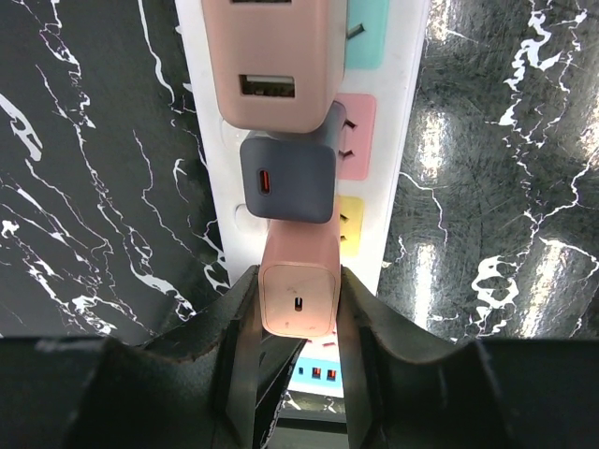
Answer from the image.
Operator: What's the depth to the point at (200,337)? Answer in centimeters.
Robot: 7.8 centimeters
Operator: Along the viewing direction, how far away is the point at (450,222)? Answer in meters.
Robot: 0.185 meters
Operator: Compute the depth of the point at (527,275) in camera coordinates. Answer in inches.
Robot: 7.8 inches
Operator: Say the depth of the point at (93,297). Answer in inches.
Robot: 11.1 inches
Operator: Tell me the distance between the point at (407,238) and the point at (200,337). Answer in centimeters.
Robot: 14.2 centimeters
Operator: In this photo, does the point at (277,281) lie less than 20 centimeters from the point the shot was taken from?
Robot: yes
